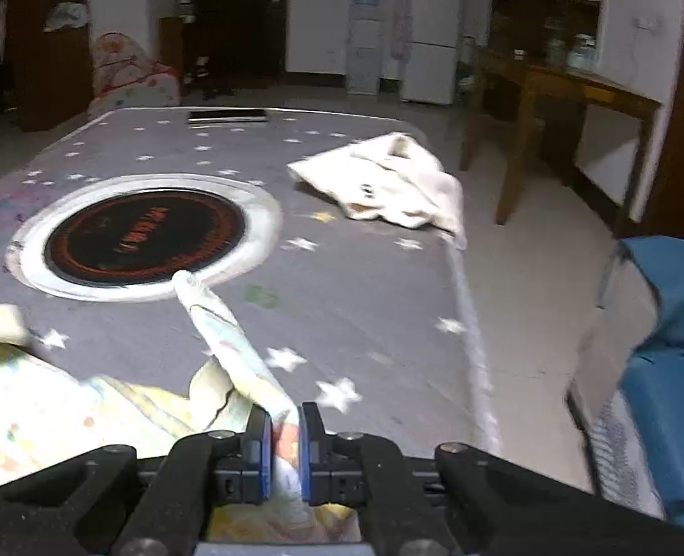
Give an estimate of the distance between the spot at x=341, y=84 and the spot at x=346, y=48. Report lengths in metres. Roughly is fine. Number only. 0.4
depth from camera for the spot at x=497, y=16
Report lengths in metres. Roughly is fine. Number only. 4.1
Who's closer to the camera, the spot at x=551, y=54 or the spot at x=346, y=48? spot at x=551, y=54
